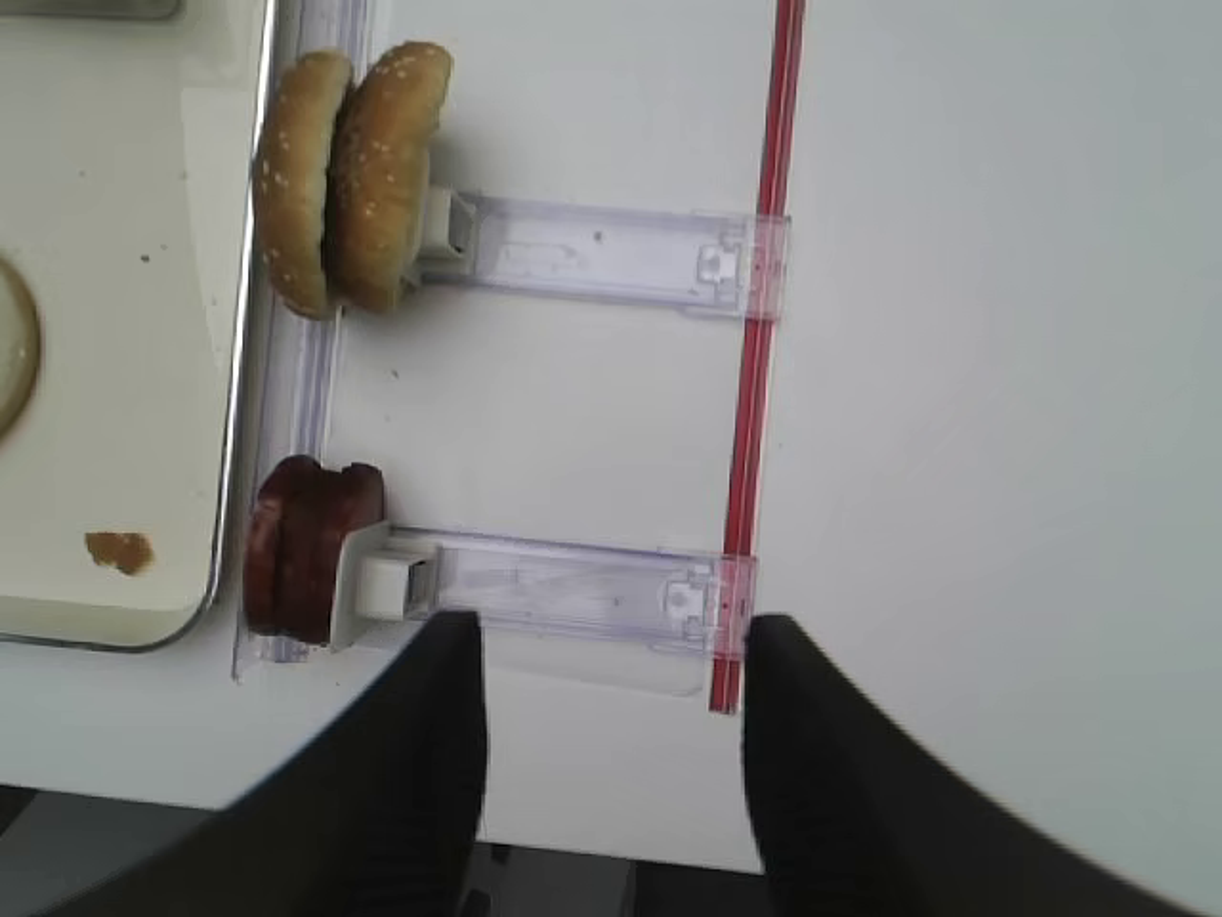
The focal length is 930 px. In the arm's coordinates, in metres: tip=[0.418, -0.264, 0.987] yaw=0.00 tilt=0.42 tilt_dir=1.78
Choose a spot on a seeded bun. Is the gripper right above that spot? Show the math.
Seeded bun: at (298, 125)
Going straight down, the gripper lands at: (665, 536)
Offset right in the image ≈ -0.099 m
Offset up in the image ≈ 0.121 m
Image right, in the arm's axes = (cos(yaw), sin(yaw)) = (cos(0.00), sin(0.00)) = (1.000, 0.000)
Image up, in the arm's axes = (-sin(yaw), cos(yaw)) = (0.000, 1.000)
Move = offset right * image right + offset up * image up = -0.099 * (1.000, 0.000) + 0.121 * (0.000, 1.000) = (-0.099, 0.121) m
Target = tip + move = (0.418, -0.264) + (-0.099, 0.121) = (0.319, -0.143) m
Distance to move = sqrt((-0.099)^2 + 0.121^2) = 0.156 m
Lined up (within 0.02 m)? 0.156 >= 0.02, so no
